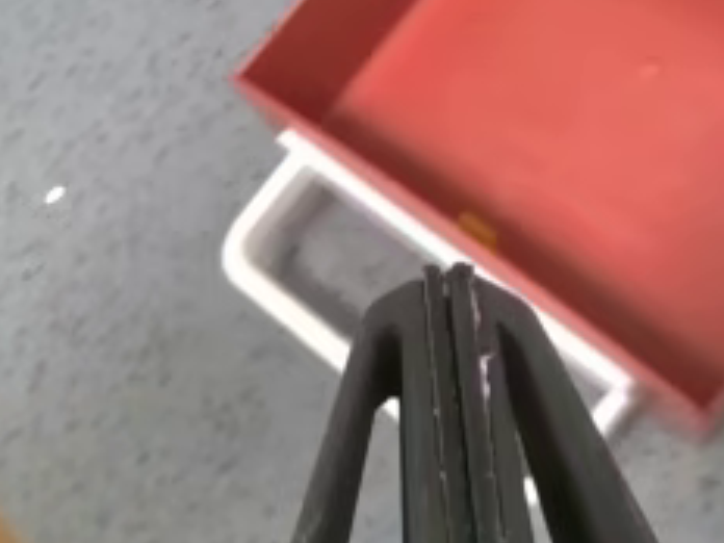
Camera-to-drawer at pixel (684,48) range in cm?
37.4
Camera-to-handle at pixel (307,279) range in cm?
39.3
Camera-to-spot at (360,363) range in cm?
11.7
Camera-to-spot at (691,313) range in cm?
34.4
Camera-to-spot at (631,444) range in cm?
33.6
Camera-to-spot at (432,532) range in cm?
8.8
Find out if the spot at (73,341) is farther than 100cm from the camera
no
